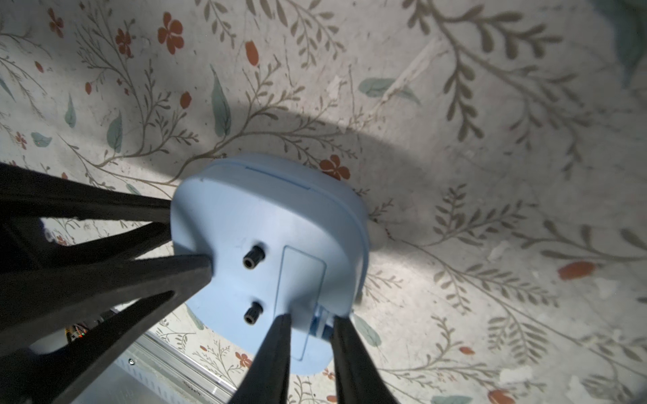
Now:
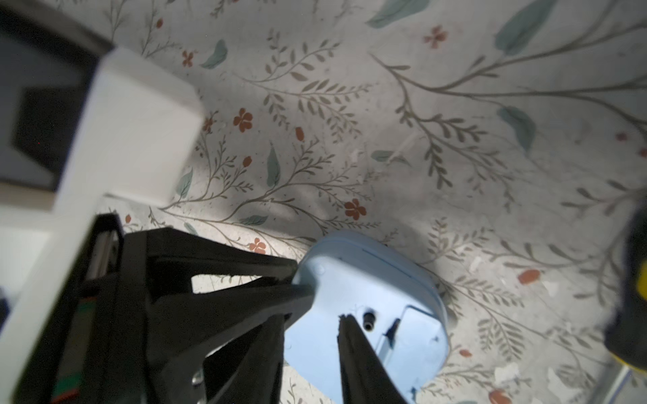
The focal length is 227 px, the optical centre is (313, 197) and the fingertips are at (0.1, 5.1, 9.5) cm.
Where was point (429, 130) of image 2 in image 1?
[456, 38]
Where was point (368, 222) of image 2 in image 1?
[352, 188]
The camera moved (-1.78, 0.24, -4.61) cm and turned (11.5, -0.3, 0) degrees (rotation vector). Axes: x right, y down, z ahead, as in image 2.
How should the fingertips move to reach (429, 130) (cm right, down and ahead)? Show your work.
Match in image 1: (456, 38)
Lens distortion: small
Without the rotation = (456, 38) rotated by (-11.5, 0.3, 0) degrees = (442, 98)
Parallax in y = 98 − 130 = -32 px
Pixels from centre = 98 − 197 = -99 px
Depth = (focal length × move down − pixels from centre × move ahead) ÷ parallax = (227 × 0.24 − (-99) × (-4.61)) ÷ (-32) = (54.48 − 456.39) ÷ (-32) = -401.91 ÷ (-32) = 12.6 cm
Right of the camera ≈ 6.4 cm
Down from the camera ≈ -3.5 cm
From the fingertips = (right, down, depth) − fingertips = (6.4, -3.5, 12.6) − (0.1, 5.1, 9.5) = (6.3, -8.6, 3.1) cm
Is that point where the fingertips would close? no
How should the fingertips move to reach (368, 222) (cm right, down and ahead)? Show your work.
Match in image 1: (352, 188)
Lens distortion: small
Without the rotation = (352, 188) rotated by (-11.5, 0.3, 0) degrees = (354, 234)
Parallax in x = 354 − 368 = -14 px
Pixels from centre = 354 − 313 = 41 px
Depth = (focal length × move right − pixels from centre × move ahead) ÷ parallax = (227 × (-1.78) − 41 × (-4.61)) ÷ (-14) = (-404.06 − (-189.01)) ÷ (-14) = -215.05 ÷ (-14) = 15.4 cm
Right of the camera ≈ 3.7 cm
Down from the camera ≈ 1.5 cm
From the fingertips = (right, down, depth) − fingertips = (3.7, 1.5, 15.4) − (0.1, 5.1, 9.5) = (3.6, -3.6, 5.9) cm
Is that point where the fingertips would close? no
